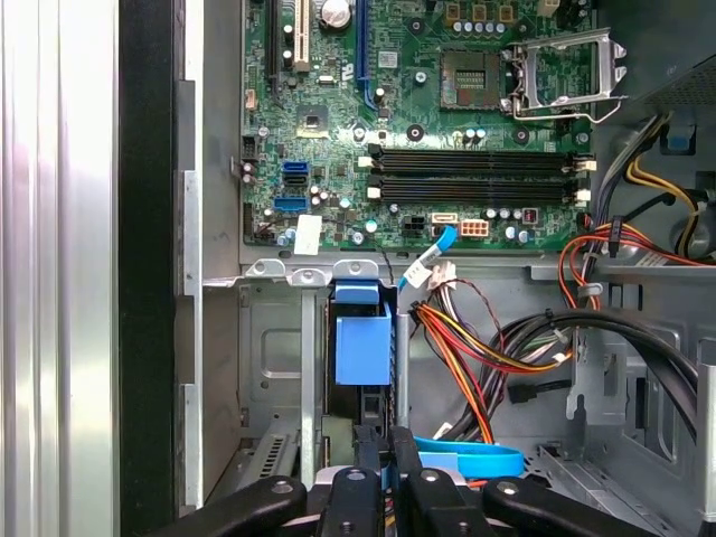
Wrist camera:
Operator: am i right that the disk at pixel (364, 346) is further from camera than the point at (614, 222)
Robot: no
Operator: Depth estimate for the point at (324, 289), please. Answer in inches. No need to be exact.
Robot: ~7in
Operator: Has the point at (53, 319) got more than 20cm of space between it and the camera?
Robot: yes
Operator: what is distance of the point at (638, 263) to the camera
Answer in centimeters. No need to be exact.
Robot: ~28cm
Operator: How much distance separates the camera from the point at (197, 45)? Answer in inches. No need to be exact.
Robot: ~6in
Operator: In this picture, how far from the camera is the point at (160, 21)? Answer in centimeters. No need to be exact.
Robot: ~15cm
